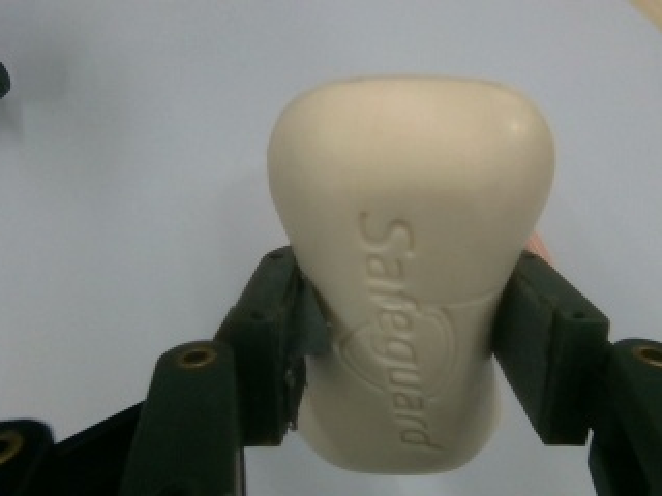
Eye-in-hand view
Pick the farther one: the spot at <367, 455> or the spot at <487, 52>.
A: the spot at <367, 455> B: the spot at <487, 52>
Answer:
B
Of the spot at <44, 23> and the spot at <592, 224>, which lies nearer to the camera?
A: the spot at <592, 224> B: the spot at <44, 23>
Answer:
A
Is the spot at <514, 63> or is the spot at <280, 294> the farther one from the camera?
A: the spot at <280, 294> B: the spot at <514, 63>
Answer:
B
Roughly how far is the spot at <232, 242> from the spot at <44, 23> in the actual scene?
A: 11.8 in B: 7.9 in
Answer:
B
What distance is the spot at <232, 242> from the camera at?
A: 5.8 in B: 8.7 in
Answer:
B
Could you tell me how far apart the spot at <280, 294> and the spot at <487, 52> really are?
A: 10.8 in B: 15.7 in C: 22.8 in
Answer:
A
